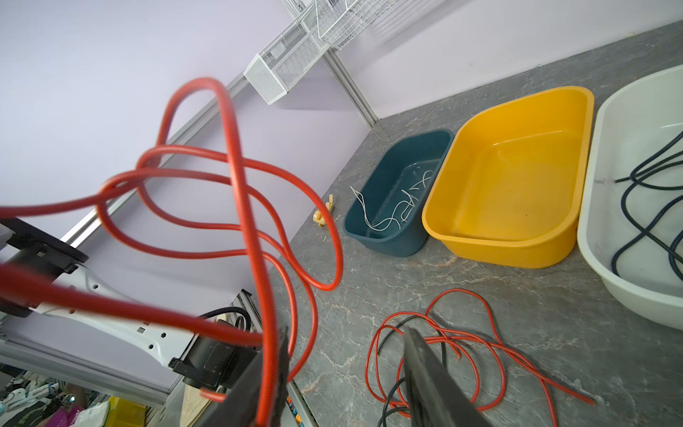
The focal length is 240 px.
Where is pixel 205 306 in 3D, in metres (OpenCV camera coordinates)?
(-0.401, 0.273, 0.684)

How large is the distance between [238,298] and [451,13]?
886 millimetres

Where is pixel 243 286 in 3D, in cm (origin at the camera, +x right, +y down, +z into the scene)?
(-31.3, 23.4, 73.4)

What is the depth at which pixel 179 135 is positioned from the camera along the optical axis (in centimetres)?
59.8

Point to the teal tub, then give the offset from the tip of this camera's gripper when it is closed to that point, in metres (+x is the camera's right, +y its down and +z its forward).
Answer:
(381, 240), offset (0.055, 0.000, 0.268)

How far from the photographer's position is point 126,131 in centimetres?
56.0

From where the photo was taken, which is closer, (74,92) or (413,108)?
(74,92)

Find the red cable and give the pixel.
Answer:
(238, 168)

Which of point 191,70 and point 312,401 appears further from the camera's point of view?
point 191,70

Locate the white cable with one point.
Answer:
[396, 206]

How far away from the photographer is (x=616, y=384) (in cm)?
18.6

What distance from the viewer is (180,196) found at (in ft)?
2.06

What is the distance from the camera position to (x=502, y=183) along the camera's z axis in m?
0.36

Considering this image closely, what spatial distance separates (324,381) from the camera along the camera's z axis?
35.6 cm

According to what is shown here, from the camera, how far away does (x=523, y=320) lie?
0.25 m

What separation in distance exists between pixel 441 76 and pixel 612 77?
1.194 feet

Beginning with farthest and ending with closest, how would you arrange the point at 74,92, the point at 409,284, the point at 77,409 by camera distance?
1. the point at 77,409
2. the point at 74,92
3. the point at 409,284

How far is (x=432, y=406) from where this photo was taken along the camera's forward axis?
0.208 ft

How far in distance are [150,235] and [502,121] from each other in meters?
0.80

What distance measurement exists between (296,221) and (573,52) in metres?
0.74
